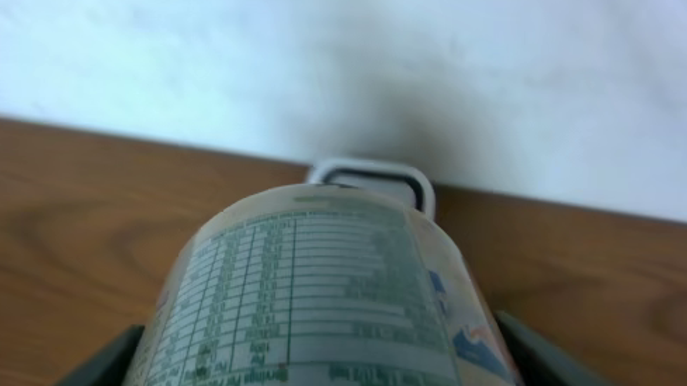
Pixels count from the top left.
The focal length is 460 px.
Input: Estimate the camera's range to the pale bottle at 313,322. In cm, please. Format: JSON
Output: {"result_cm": 6.3}
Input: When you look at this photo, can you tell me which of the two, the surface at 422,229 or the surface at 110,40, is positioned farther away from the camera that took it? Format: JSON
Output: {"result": "surface at 110,40"}
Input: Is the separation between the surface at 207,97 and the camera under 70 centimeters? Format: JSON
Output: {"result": true}
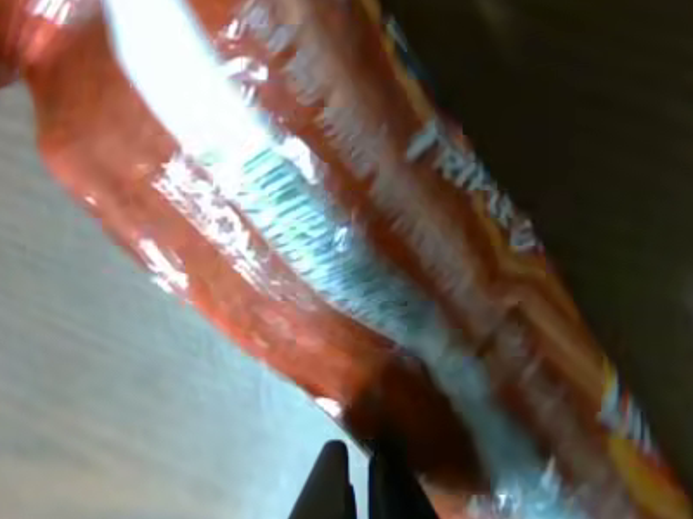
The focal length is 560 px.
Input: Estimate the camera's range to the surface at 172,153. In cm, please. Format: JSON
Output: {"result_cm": 7.1}
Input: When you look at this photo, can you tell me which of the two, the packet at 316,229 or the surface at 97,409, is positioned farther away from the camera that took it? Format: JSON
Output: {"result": "surface at 97,409"}
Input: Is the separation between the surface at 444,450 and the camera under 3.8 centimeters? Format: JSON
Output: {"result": false}
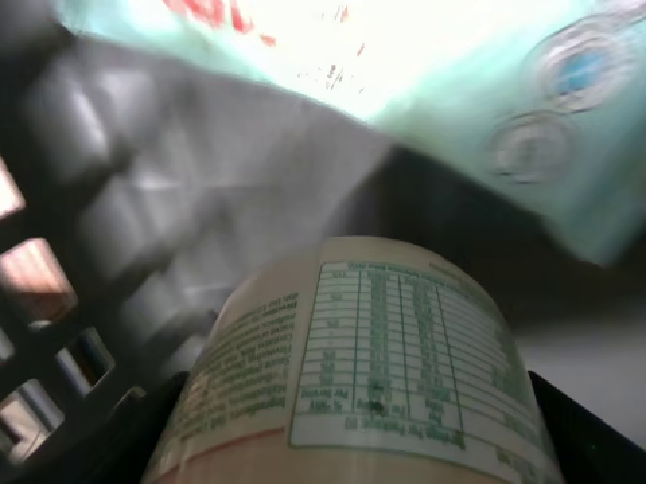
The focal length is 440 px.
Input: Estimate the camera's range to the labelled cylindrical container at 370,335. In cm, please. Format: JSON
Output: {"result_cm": 6.9}
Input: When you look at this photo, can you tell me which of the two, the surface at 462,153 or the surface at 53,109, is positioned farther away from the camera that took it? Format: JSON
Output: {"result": "surface at 53,109"}
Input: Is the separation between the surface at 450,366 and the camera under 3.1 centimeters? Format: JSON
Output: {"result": false}
